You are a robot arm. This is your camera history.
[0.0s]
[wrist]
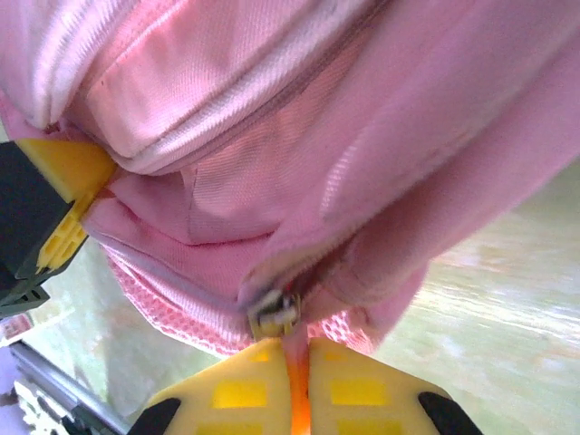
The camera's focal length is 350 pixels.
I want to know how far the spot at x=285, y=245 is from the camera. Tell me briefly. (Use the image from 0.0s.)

Estimated at 9.1 centimeters.

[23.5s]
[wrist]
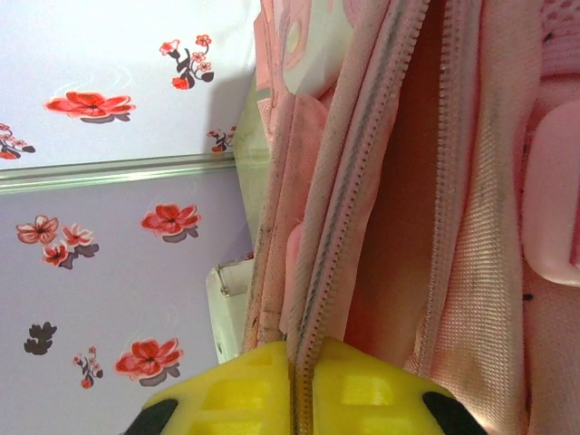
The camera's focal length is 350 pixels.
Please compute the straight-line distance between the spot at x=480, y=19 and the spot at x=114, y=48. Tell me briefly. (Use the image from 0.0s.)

About 10.6 centimeters, straight-line.

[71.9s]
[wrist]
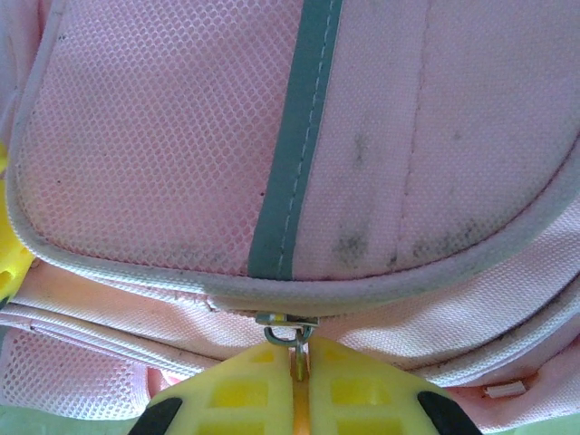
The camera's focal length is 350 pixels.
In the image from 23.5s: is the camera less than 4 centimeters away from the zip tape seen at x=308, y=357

no

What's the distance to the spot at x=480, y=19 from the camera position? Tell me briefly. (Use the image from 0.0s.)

7.9 centimeters or so.

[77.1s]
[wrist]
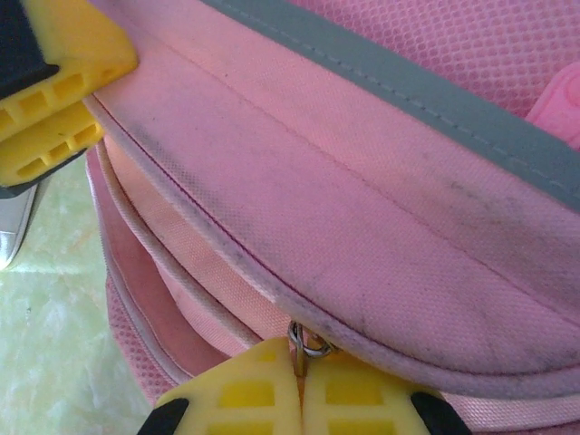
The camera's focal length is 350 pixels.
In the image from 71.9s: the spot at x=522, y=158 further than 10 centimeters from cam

no

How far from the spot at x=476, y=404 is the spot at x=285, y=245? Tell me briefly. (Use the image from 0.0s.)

Straight line: 11.2 centimeters.

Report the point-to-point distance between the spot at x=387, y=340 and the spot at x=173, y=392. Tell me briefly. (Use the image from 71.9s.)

Around 6.6 centimeters, point to point.

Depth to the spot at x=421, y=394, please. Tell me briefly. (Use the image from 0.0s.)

6.3 centimeters or so.

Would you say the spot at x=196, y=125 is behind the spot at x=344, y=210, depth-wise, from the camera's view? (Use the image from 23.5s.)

yes

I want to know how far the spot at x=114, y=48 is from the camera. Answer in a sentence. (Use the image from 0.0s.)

It's 11.2 centimeters away.

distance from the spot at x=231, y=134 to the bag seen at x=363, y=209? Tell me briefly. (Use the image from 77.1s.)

Close to 4.3 centimeters.

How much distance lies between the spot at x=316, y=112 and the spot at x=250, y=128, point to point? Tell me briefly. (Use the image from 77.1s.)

Roughly 1.9 centimeters in a straight line.

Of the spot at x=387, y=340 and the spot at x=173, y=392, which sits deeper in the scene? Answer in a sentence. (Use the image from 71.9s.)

The more distant is the spot at x=387, y=340.

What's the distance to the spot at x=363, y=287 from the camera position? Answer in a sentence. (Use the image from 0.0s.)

That's 10.3 centimeters.

